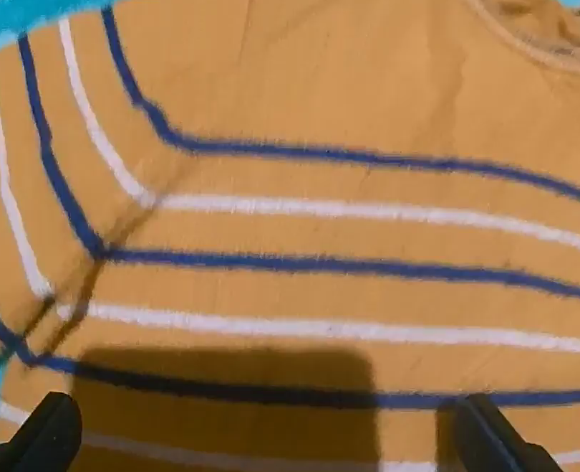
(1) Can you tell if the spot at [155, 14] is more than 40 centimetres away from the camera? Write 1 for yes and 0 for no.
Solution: 0
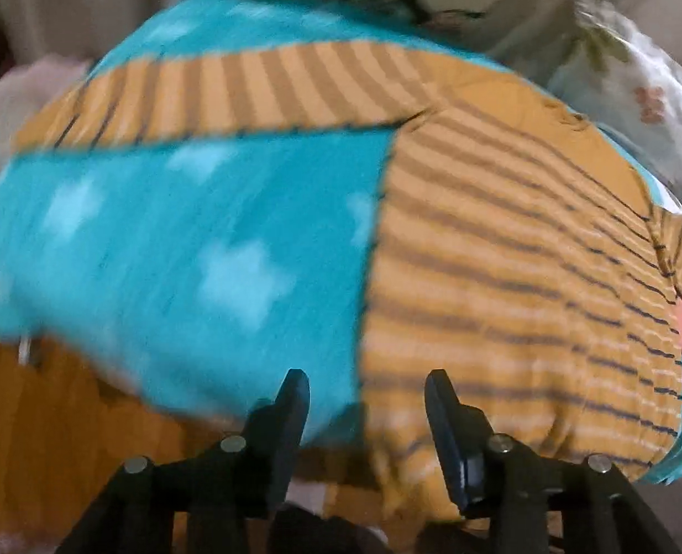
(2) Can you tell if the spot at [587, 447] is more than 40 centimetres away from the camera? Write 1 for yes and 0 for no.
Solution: 0
